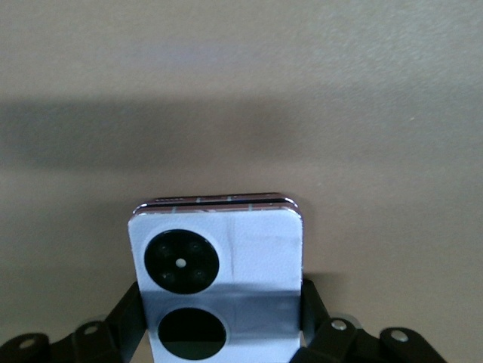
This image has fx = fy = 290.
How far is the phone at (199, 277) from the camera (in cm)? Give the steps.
True size ≈ 7.4 cm
Edge pixels: (137, 277), (302, 277)
Size in the image = 302 - 137 = 165 px
Distance = focal length · true size / size in the image = 290 · 7.4 / 165 = 13.0 cm
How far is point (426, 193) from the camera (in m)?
0.130
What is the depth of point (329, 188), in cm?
13.1
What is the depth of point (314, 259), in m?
0.142
